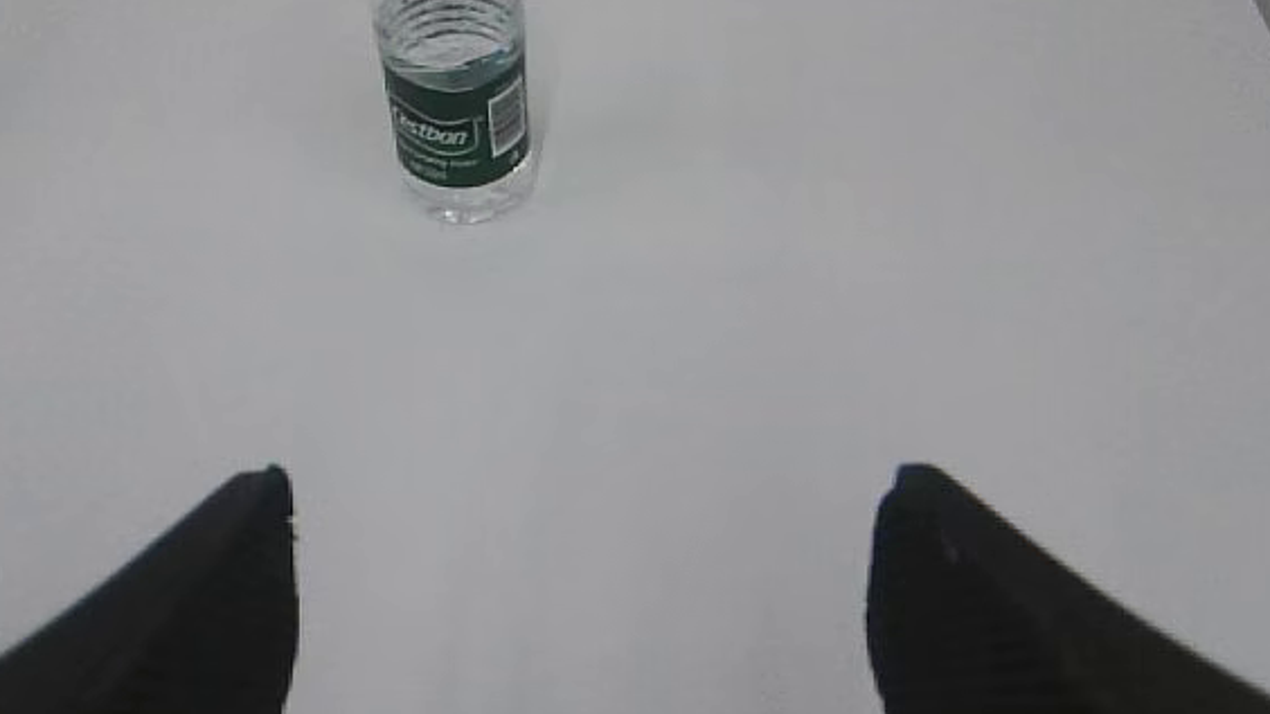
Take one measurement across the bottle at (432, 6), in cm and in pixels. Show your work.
Physical size ≈ 5.7 cm
Endpoints: (373, 11), (523, 0)
Apparent size = sqrt((523 - 373)^2 + (11 - 0)^2) = 150 px
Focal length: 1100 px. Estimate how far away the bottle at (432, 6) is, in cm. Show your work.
Distance from the camera = focal length * physical size / apparent size = 1100 * 5.7 / 150 = 41.8 cm
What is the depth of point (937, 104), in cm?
52.7
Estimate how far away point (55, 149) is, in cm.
50.3
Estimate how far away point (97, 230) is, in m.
0.472
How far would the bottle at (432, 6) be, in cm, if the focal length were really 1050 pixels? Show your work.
Distance from the camera = focal length * physical size / apparent size = 1050 * 5.7 / 150 = 39.9 cm
